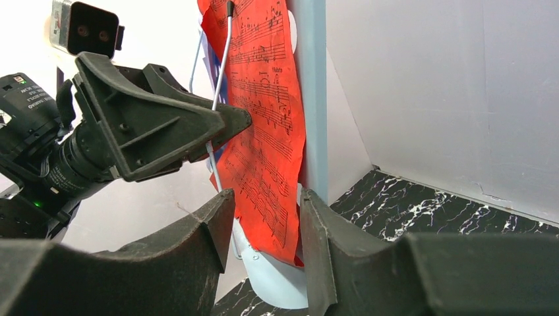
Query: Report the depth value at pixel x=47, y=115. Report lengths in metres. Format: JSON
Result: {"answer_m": 0.247}
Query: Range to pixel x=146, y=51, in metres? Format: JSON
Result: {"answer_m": 0.635}
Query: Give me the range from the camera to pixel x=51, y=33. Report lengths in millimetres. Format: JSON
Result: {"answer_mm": 241}
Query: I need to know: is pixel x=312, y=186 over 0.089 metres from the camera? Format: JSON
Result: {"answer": true}
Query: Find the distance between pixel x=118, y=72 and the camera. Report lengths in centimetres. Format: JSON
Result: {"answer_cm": 21.9}
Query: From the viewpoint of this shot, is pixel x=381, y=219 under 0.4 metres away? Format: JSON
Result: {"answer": false}
